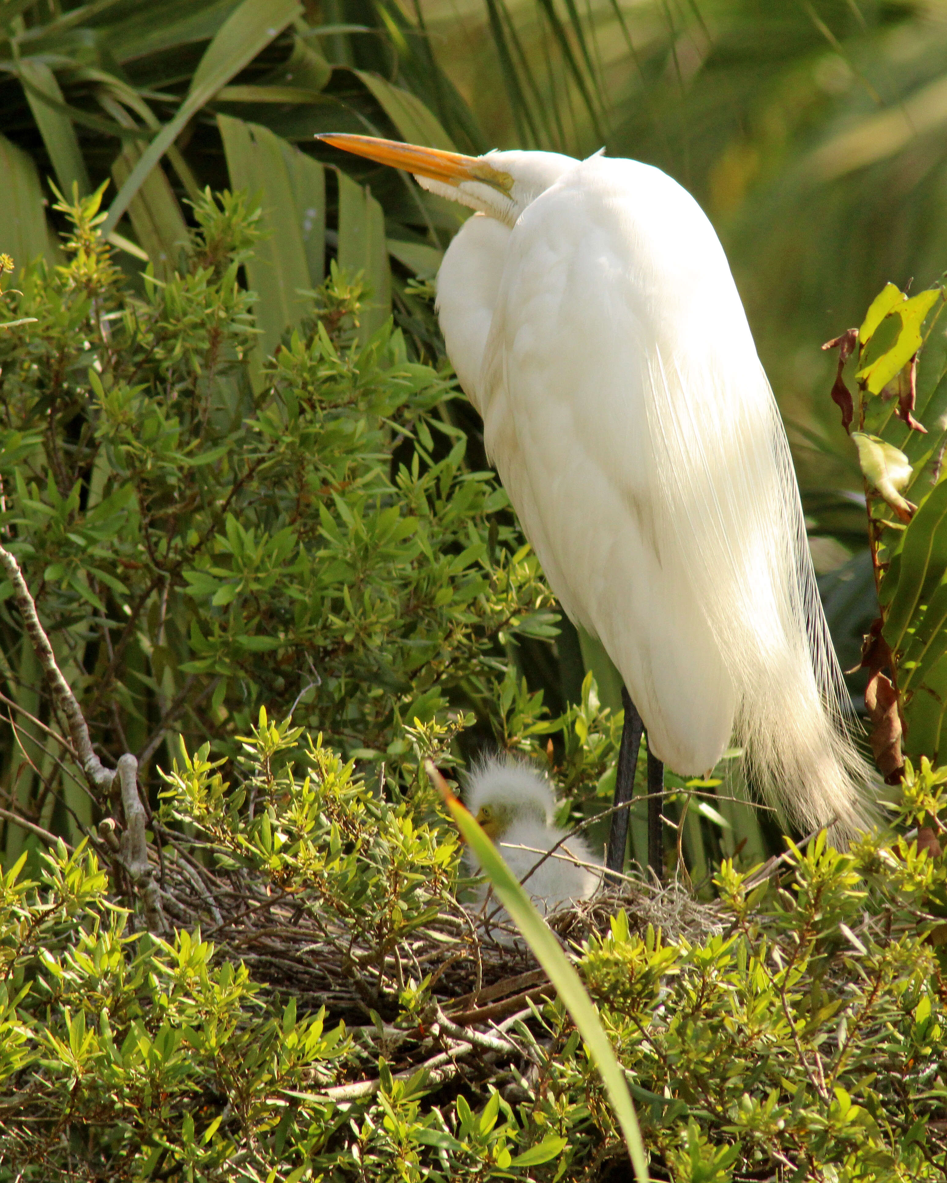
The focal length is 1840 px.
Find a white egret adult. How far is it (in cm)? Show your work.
Location: (645, 460)
Opposite edges: (509, 153), (835, 833)
Size in the image = √((835 − 509)² + (833 − 153)²) = 754 px
Actual size ≈ 52.0 cm
Depth = focal length × actual size / size in the image = 1840 × 52.0 / 754 = 126.9 cm
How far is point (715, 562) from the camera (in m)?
1.24
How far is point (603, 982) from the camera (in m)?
0.88
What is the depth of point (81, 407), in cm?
123.5
